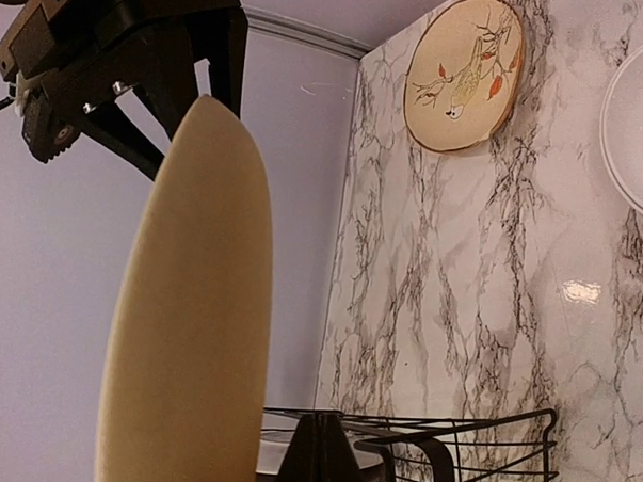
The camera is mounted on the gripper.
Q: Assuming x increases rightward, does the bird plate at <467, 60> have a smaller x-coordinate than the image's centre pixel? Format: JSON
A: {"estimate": "no"}
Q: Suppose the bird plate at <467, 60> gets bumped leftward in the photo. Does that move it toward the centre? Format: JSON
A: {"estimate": "yes"}
